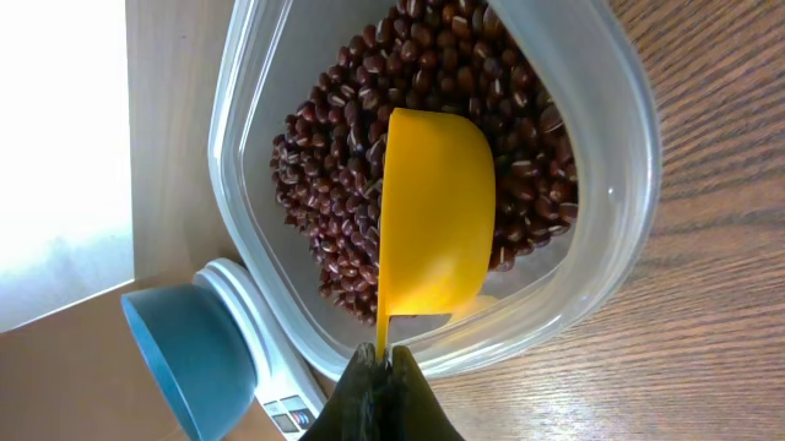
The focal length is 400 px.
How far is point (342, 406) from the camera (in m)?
0.06
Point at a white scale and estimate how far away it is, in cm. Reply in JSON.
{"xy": [290, 396], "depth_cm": 37.6}
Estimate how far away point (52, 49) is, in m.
0.41
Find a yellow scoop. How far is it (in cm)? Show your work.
Location: (439, 189)
Edges: (380, 231), (492, 236)
Apparent size = sqrt((492 - 380)^2 + (236 - 231)^2) = 112 px
True size: about 2.9 cm
Depth = focal length * true size / apparent size = 400 * 2.9 / 112 = 10.4 cm
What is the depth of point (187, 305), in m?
0.35
